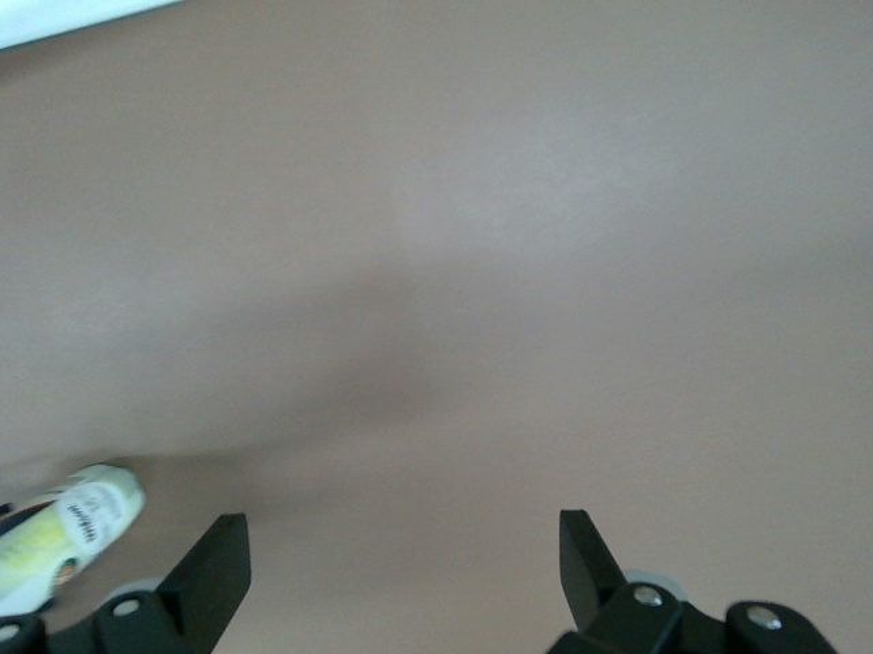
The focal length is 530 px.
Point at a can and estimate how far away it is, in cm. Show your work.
Position in the image: (62, 538)
Opposite edges: (31, 505), (86, 566)
Apparent span = sqrt((86 - 31)^2 + (566 - 505)^2) = 82 px
Real span ≈ 6.8 cm
Distance = focal length * real span / apparent span = 530 * 6.8 / 82 = 44.0 cm
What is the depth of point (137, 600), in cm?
10.4
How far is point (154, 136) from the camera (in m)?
0.478
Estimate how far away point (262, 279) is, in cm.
49.8
